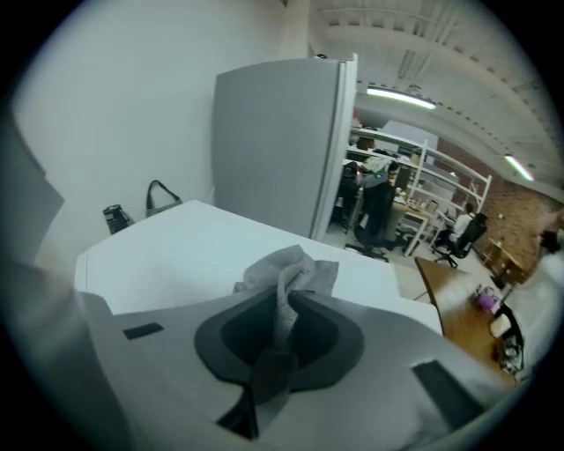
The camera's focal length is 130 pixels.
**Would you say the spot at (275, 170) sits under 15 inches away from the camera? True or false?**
false

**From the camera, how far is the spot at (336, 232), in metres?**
2.170 metres

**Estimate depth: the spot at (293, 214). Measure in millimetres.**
569 millimetres

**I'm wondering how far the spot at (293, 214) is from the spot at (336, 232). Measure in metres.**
1.830 metres

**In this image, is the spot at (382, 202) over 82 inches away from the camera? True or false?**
false

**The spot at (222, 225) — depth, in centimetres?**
22.6 centimetres

